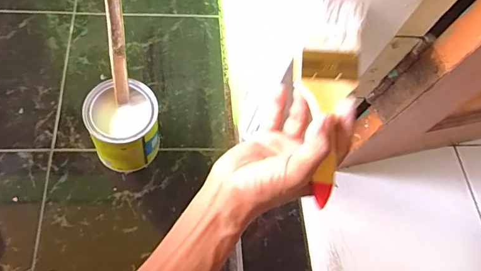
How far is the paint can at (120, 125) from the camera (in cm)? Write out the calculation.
Opposite edges: (128, 78), (128, 172)
Actual size ≈ 14.8 cm
Apparent size = 172 - 78 = 94 px
Focal length ≈ 380 px
Distance from the camera = focal length × actual size / apparent size = 380 × 14.8 / 94 = 59.8 cm
